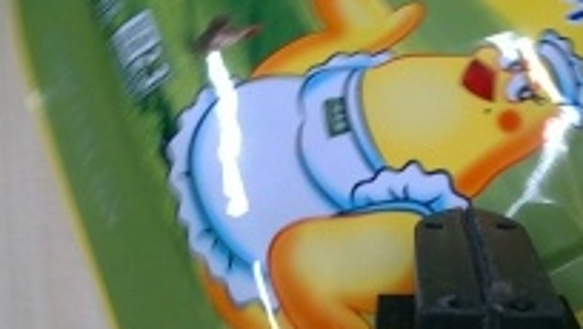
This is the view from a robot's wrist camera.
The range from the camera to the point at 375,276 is 4 inches.
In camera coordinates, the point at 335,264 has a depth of 5 inches.
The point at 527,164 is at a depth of 4 inches.
